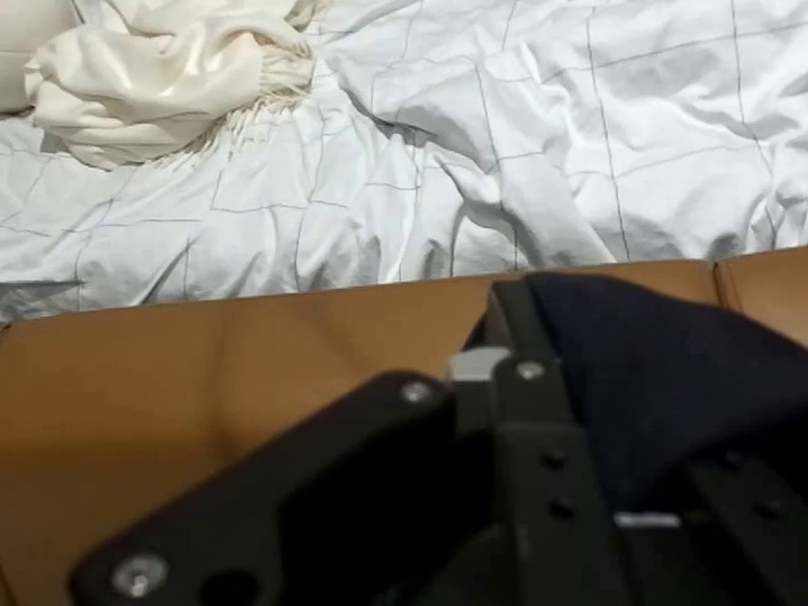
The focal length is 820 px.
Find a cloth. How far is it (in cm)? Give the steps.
Location: (197, 53)
Opposite edges: (35, 105), (314, 12)
Apparent size = √((314 - 35)² + (105 - 12)²) = 294 px
Real size ≈ 47.6 cm
Distance from the camera = focal length × real size / apparent size = 820 × 47.6 / 294 = 132.8 cm
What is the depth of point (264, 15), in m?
1.315
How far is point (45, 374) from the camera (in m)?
0.702
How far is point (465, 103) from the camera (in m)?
1.049
